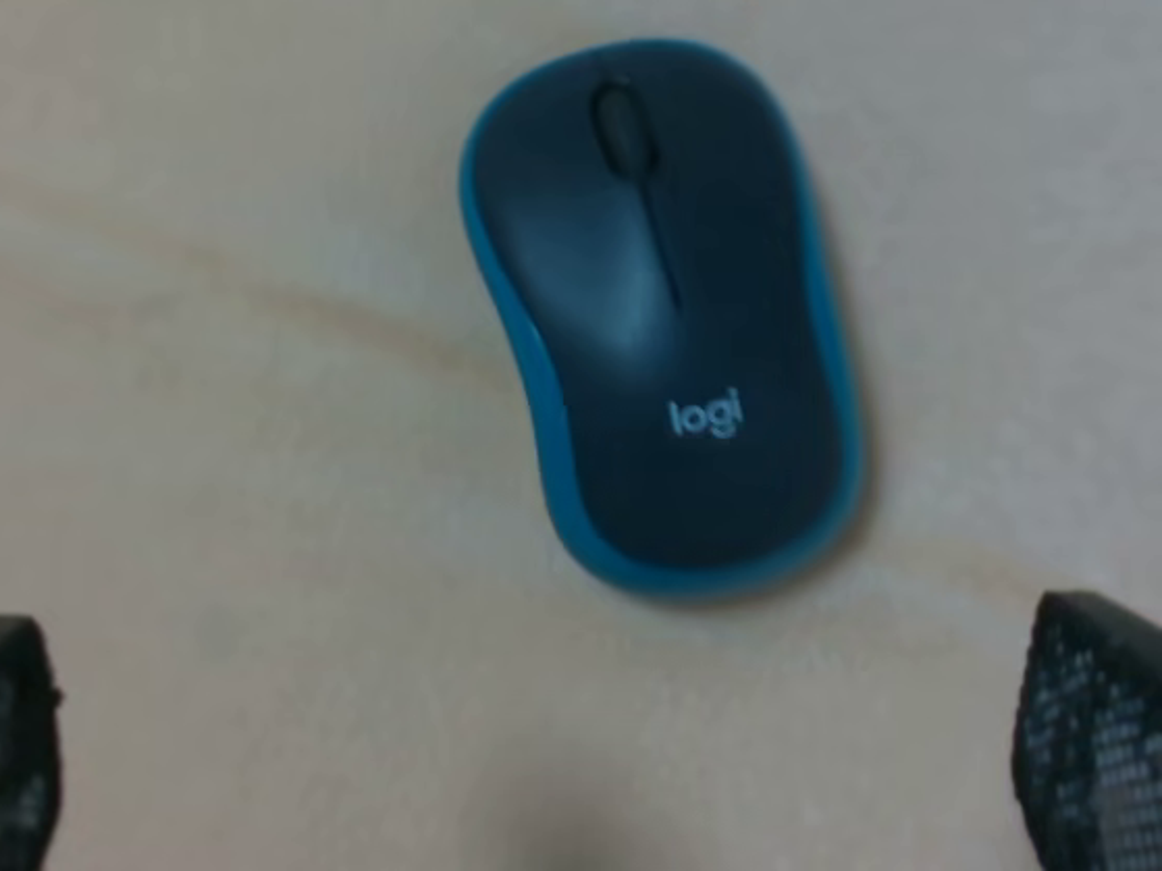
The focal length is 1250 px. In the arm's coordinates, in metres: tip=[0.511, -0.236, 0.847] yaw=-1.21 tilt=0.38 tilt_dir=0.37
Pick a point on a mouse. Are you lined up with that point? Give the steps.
Mouse: pixel (643, 210)
Going straight down, the gripper lands at: (517, 542)
Error right in the picture ≈ 0.019 m
Error up in the picture ≈ 0.056 m
Picture right, in the arm's axes = (cos(yaw), sin(yaw)) = (cos(-1.21), sin(-1.21)) = (0.353, -0.936)
Picture up, in the arm's axes = (-sin(yaw), cos(yaw)) = (0.936, 0.353)
Move = error right × picture right + error up × picture up = 0.019 × (0.353, -0.936) + 0.056 × (0.936, 0.353) = (0.059, 0.002) m
Goal = tip + move = (0.511, -0.236) + (0.059, 0.002) = (0.570, -0.234) m
Distance to move = √(0.059² + 0.002²) = 0.059 m
Lined up (within 0.02 m)? 0.059 ≥ 0.02, so no
